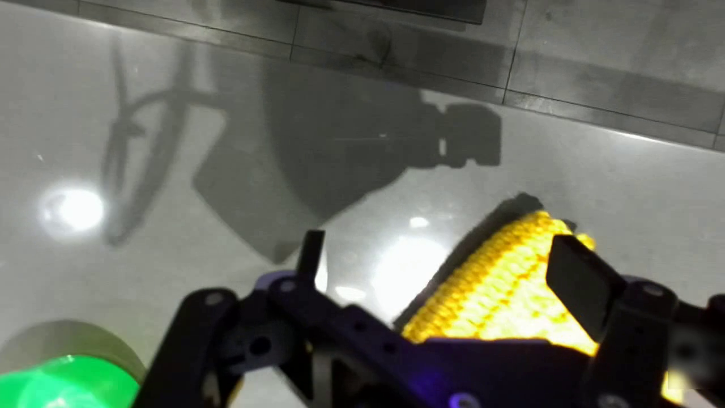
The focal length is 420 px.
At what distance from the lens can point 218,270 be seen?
28.4 centimetres

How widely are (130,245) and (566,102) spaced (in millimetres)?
1178

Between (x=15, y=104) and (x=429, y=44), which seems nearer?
(x=15, y=104)

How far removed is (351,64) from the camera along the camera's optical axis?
115.9cm

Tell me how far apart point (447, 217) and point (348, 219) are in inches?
2.61

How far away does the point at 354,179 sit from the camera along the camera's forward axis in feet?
0.90

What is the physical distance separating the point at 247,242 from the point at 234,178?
0.144 feet

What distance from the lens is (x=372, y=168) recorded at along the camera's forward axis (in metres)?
0.27

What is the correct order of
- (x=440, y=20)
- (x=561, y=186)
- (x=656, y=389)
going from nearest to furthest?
1. (x=656, y=389)
2. (x=561, y=186)
3. (x=440, y=20)

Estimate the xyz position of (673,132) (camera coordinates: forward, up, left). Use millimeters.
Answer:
(1169, 205, -866)

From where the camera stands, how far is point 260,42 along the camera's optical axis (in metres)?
1.16

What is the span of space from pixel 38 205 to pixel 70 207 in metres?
0.02

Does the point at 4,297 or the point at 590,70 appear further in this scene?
the point at 590,70

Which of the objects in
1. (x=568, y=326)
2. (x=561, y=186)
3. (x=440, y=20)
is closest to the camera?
(x=568, y=326)

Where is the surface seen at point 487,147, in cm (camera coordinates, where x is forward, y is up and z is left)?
(27.1, 3.8, -8.0)

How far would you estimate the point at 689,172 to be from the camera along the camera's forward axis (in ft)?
0.89

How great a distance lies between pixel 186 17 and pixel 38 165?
105.2 cm

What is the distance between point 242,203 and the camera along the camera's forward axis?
27.9 centimetres

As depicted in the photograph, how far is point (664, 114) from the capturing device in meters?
1.16

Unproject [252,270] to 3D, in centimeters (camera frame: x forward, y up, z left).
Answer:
(28.4, -4.4, 7.7)

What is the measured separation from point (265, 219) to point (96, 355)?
0.16 m

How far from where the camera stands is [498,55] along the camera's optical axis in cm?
114.7
